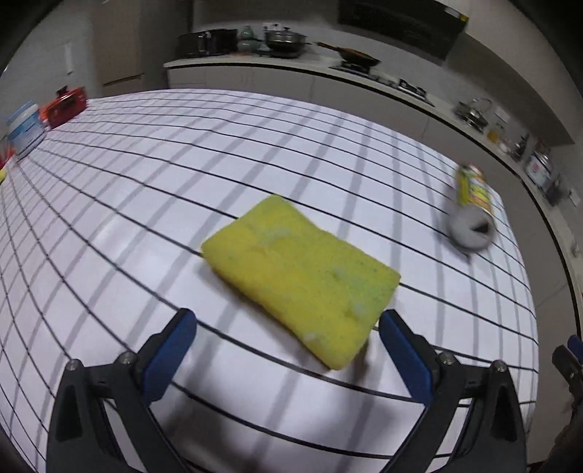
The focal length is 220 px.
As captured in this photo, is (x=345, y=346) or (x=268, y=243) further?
(x=268, y=243)

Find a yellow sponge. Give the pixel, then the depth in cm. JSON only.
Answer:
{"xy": [302, 278], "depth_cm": 11.7}

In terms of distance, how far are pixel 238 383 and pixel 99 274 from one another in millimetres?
123

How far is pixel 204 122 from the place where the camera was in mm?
257

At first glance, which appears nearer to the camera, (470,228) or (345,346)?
(345,346)

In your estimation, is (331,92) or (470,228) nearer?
(470,228)

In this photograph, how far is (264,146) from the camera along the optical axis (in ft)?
0.733

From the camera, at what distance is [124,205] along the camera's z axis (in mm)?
157

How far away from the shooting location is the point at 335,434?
0.274ft

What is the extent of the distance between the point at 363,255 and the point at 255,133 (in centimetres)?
20.0

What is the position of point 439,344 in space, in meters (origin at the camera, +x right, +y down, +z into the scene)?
(0.106, 0.065, 0.115)

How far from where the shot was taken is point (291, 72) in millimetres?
1091

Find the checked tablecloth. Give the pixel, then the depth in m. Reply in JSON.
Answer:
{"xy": [182, 182], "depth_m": 0.179}

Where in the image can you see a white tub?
[24, 127]

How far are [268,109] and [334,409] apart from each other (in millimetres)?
367

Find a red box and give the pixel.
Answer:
(64,106)

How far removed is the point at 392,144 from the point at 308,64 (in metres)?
1.258

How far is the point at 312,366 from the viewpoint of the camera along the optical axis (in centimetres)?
10.6

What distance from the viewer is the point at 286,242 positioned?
12.8 centimetres

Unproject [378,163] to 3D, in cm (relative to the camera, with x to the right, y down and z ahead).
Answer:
(11.0, -10.0, 23.2)

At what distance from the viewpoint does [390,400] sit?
9.5 cm
